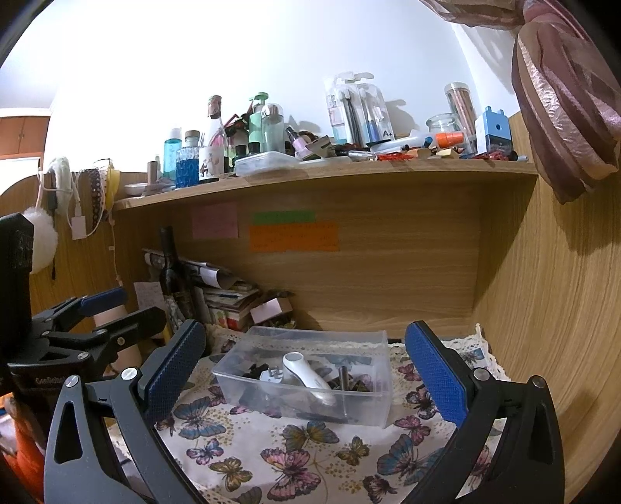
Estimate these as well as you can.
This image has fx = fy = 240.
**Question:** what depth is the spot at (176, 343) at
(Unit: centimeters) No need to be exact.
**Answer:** Around 9cm

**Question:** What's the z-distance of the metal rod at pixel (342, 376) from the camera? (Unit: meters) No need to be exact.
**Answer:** Around 0.35m

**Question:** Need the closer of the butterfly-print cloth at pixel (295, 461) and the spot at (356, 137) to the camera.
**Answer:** The butterfly-print cloth at pixel (295, 461)

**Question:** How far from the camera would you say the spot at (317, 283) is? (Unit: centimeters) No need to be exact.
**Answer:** Around 54cm

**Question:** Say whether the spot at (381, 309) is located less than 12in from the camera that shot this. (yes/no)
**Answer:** No

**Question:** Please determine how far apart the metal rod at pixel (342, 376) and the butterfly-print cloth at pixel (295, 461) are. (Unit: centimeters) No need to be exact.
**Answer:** Around 17cm

